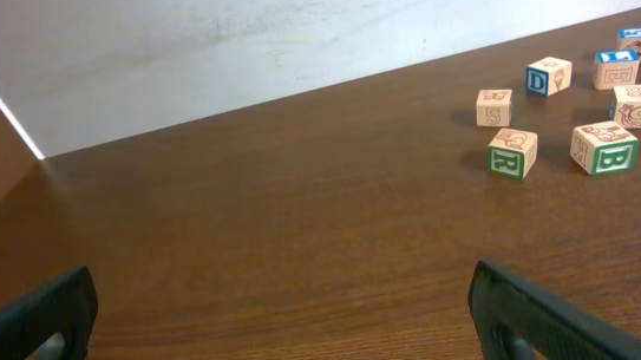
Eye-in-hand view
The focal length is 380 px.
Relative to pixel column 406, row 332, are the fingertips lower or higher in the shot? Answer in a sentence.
In the shot, the fingertips appear higher than pixel column 406, row 332.
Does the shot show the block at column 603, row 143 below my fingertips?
No.
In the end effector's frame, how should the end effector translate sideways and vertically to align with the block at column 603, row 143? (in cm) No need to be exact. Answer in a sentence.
To center the block at column 603, row 143 on the tool axis, the gripper moves 25 cm right and 5 cm down.
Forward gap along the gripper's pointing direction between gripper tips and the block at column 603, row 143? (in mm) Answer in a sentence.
The gripper's remaining advance to be level with the block at column 603, row 143 is 198 mm.
